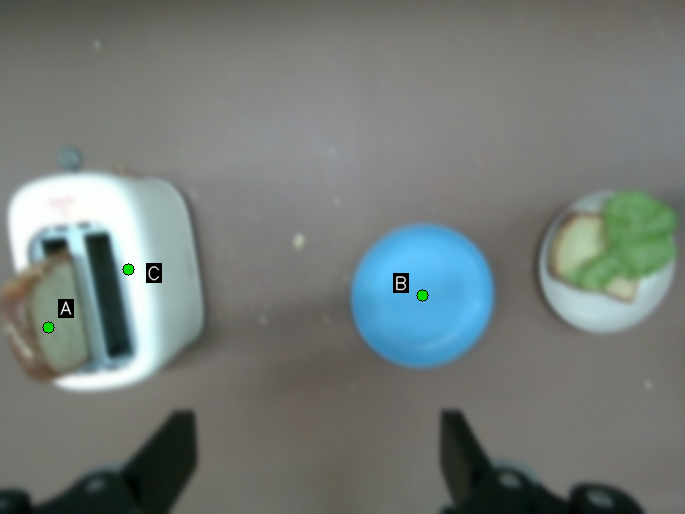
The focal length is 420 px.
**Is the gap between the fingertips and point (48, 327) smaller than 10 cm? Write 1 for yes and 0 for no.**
0

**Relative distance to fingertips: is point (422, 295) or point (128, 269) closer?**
Point (128, 269).

